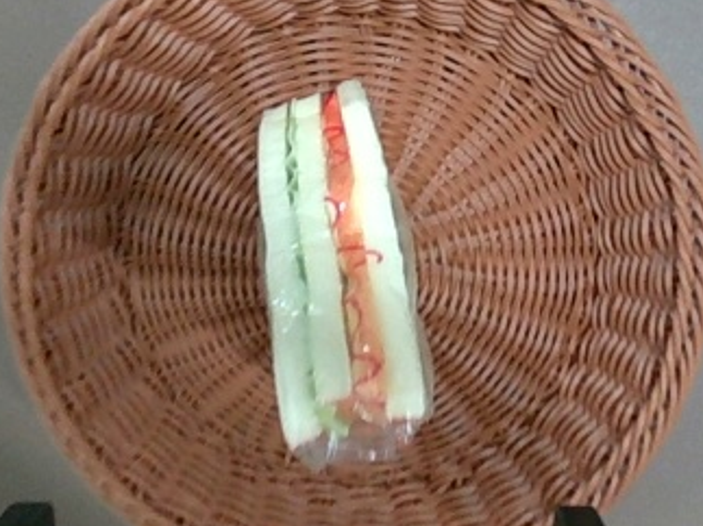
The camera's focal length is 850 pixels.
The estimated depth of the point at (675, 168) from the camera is 32.4 cm.
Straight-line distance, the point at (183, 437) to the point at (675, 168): 24.8 cm.
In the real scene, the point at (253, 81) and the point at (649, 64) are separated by 16.6 cm, point to point.
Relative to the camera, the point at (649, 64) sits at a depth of 31.9 cm.
